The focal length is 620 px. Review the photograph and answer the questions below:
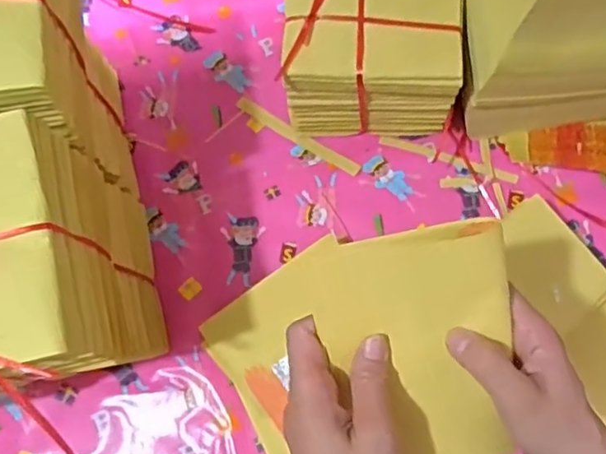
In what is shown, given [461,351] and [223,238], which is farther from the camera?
[223,238]

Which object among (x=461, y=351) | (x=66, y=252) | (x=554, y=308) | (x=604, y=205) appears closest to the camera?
(x=461, y=351)

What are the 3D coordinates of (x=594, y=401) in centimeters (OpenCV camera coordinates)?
(28.3, 17.0, 56.9)

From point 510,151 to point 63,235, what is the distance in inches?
17.81

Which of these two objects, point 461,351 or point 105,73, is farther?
point 105,73

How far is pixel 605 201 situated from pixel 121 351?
50.0 cm

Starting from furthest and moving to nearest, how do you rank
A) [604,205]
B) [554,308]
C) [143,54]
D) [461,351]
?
1. [143,54]
2. [604,205]
3. [554,308]
4. [461,351]

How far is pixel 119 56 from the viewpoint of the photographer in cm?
73.1

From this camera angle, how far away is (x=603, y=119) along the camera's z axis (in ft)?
2.152

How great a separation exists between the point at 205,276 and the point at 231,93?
21.0cm

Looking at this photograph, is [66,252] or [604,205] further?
[604,205]

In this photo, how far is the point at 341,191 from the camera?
0.663 meters

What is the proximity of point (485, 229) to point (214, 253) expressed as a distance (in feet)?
1.225

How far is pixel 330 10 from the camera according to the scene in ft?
1.856

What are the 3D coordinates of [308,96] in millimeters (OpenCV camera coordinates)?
(7, -124, 591)

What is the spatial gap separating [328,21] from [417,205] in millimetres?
210

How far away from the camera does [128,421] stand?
2.016 feet

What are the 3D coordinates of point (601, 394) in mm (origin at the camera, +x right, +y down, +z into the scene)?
(291, 163, 571)

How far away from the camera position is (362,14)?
0.560m

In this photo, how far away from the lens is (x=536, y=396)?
1.082 ft

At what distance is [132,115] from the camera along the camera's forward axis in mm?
710

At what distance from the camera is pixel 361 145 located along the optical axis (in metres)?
0.677

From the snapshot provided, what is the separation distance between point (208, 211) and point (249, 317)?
13.9 cm
